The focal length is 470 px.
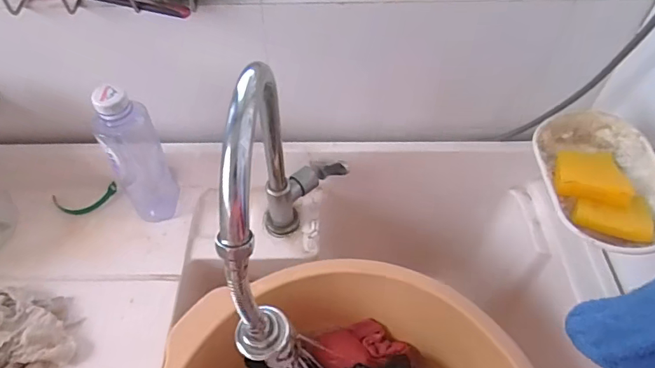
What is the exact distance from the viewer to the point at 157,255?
1.803 feet

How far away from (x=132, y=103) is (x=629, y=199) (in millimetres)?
458

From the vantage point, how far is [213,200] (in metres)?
0.61

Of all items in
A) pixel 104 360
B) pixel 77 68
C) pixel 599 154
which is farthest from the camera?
pixel 77 68

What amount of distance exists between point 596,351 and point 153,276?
459 mm

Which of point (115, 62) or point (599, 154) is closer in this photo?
point (599, 154)

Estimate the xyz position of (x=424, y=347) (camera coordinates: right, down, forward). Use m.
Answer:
(0.114, 0.193, 0.572)

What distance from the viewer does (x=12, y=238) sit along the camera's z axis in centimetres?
55.6

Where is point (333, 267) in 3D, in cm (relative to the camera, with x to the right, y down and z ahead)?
(0.6, 9.1, 52.2)

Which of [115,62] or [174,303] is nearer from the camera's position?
[174,303]

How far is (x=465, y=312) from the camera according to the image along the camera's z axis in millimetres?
505

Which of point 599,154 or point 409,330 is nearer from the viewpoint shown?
point 599,154

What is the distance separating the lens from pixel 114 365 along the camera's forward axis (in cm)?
47.6

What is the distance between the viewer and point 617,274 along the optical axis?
0.53 metres

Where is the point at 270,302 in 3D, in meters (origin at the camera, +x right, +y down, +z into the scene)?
(-0.062, 0.127, 0.515)

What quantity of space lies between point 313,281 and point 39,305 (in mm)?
290

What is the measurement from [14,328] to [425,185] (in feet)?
1.66

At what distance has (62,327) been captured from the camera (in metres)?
0.48

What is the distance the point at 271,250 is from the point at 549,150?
1.040 ft

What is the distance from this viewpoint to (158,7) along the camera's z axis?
425 mm

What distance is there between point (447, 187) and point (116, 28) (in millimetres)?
516

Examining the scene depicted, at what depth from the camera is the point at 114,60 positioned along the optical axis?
66.4 centimetres

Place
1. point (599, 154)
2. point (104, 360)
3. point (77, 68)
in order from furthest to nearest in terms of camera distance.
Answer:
point (77, 68), point (104, 360), point (599, 154)
